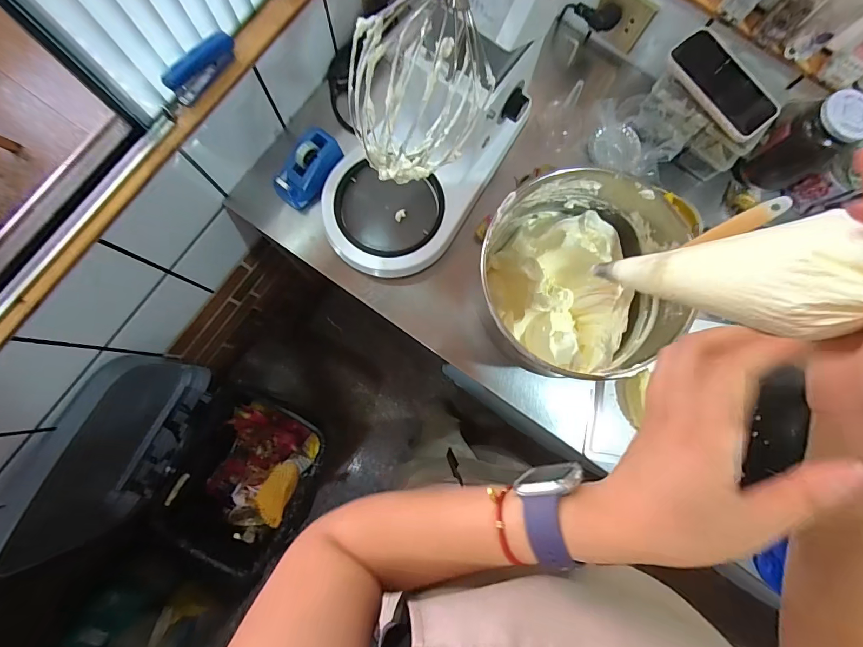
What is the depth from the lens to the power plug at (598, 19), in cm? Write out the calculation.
Edge pixels: (574, 13), (622, 12)
Actual span across the line of sight ≈ 7.8 cm
Apparent span = sqrt((622 - 574)^2 + (13 - 12)^2) = 48 px
Focal length ≈ 410 px
Distance from the camera = focal length * actual span / apparent span = 410 * 7.8 / 48 = 66.6 cm
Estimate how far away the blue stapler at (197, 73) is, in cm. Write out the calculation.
Edge pixels: (173, 93), (230, 36)
Actual span across the line of sight ≈ 10.2 cm
Apparent span = sqrt((230 - 173)^2 + (93 - 36)^2) = 81 px
Distance from the camera = focal length * actual span / apparent span = 410 * 10.2 / 81 = 51.6 cm
